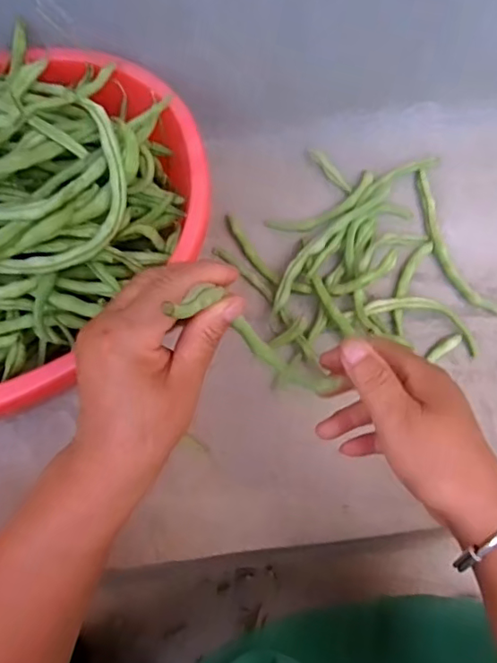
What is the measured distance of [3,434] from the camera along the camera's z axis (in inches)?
21.27

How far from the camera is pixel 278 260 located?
0.587 metres

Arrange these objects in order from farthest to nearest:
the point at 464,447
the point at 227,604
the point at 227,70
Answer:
1. the point at 227,604
2. the point at 227,70
3. the point at 464,447

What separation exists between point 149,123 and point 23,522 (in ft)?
0.979

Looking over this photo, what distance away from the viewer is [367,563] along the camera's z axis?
72.1cm

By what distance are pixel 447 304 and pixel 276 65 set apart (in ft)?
0.932

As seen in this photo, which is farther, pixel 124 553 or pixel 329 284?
pixel 329 284

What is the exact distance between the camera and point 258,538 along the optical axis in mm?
492

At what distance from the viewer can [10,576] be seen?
0.915 feet

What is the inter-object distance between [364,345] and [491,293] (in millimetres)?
309

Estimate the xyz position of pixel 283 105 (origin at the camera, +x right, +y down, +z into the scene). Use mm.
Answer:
(37, -231, 581)

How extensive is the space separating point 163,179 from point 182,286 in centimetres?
22.6

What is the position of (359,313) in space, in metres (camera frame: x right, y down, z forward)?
(0.109, -0.017, 0.538)

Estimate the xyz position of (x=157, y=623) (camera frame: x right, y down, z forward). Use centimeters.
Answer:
(-12.1, 38.8, 72.6)

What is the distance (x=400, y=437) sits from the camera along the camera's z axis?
284mm

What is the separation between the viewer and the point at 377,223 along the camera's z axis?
57.3 centimetres

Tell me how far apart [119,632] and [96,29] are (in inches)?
27.20

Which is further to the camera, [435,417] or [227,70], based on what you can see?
[227,70]

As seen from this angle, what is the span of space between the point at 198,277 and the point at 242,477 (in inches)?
10.88

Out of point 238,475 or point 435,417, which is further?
point 238,475

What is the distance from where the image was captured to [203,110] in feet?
1.907

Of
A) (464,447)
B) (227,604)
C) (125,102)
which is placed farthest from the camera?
(227,604)

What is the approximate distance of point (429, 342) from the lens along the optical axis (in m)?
0.545
